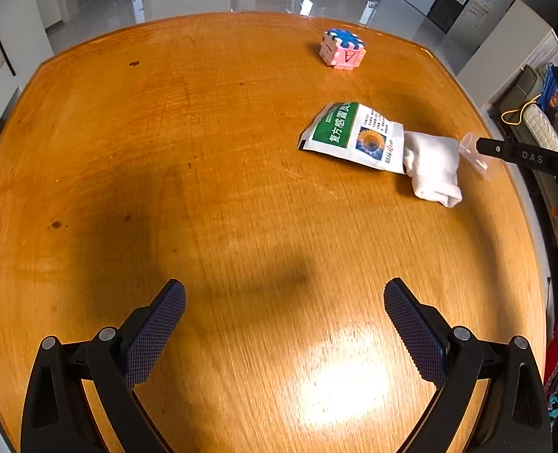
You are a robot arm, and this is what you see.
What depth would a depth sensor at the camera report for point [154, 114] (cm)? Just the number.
17.4
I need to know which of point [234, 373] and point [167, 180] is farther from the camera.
point [167, 180]
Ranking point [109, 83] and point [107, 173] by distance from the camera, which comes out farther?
point [109, 83]
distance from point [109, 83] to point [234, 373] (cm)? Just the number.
29.0
